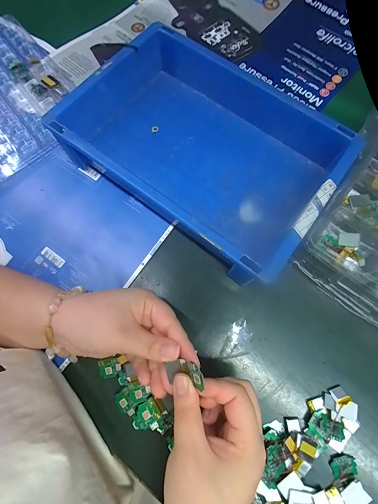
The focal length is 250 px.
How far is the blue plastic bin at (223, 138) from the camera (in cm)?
31.3
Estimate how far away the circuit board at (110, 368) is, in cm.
27.8
